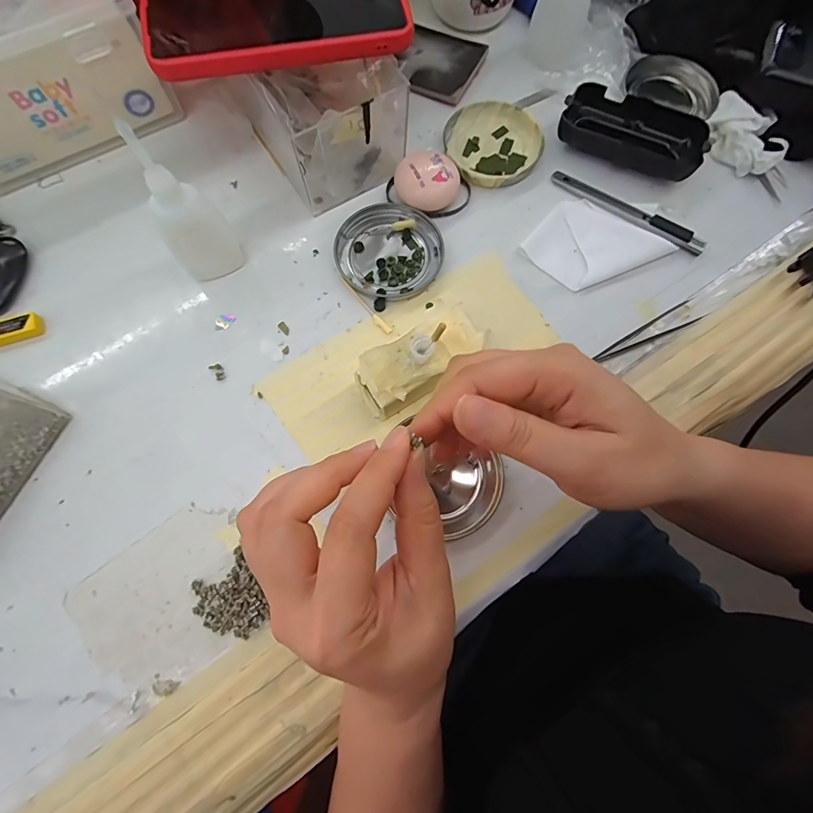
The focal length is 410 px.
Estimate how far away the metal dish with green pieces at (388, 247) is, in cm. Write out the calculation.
Edges: (333, 252), (444, 252)
Real size ≈ 8.4 cm
Size in the image = 444 - 333 = 111 px
Distance = focal length × real size / size in the image = 410 × 8.4 / 111 = 31.0 cm
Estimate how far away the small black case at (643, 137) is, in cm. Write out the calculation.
Edges: (563, 111), (703, 155)
Real size ≈ 11.8 cm
Size in the image = √((703 - 563)² + (155 - 111)²) = 147 px
Distance = focal length × real size / size in the image = 410 × 11.8 / 147 = 32.9 cm
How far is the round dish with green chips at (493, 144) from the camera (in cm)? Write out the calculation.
Edges: (443, 143), (544, 143)
Real size ≈ 8.2 cm
Size in the image = 544 - 443 = 101 px
Distance = focal length × real size / size in the image = 410 × 8.2 / 101 = 33.3 cm
